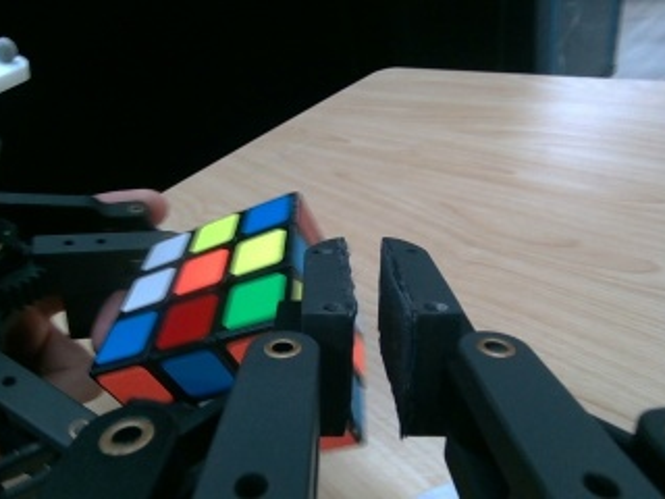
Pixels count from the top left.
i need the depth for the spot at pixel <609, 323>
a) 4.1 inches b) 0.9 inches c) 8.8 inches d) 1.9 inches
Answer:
c
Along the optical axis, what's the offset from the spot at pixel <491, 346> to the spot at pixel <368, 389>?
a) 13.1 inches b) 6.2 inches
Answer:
b
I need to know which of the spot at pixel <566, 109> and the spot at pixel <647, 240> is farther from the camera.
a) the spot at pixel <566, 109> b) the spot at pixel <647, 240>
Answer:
a
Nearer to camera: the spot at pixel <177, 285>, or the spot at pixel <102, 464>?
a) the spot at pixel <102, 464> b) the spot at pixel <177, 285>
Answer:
a
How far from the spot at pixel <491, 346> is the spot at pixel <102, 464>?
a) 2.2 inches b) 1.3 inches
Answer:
a
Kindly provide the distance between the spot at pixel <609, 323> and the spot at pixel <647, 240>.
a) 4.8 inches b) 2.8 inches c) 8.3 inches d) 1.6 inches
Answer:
b
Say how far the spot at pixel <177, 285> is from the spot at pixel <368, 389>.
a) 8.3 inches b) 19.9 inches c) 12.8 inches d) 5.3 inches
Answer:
d
